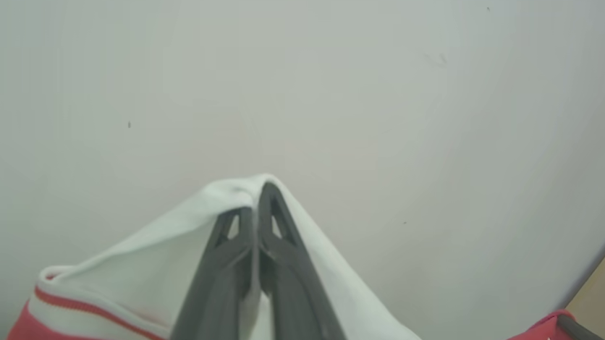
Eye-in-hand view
In three-dimensional space, how far apart are the surface at (79, 255) and the surface at (405, 155)? (Unit: millimeters) Answer in JSON.
=> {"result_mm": 572}
How far away does the surface at (459, 296) sit from the point where this was shot? (Unit: millimeters) Answer in JSON.
=> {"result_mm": 953}
how far between the surface at (354, 253) and the surface at (459, 296)
(Unit: millimeters) Answer in JSON.
=> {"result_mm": 403}
Distance of the surface at (30, 209) from the lens? (Unit: millimeters) Answer in JSON.
=> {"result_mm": 407}
Compute the depth of the surface at (178, 6) in camera coordinates. (Unit: millimeters) Answer in JSON.
=> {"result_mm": 407}
Does the gap between the lens and the surface at (79, 255) exceed 800 mm? Answer in JSON.
=> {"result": false}
Let me know the depth of the surface at (405, 155). (Unit: millimeters) Answer in JSON.
=> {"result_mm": 682}
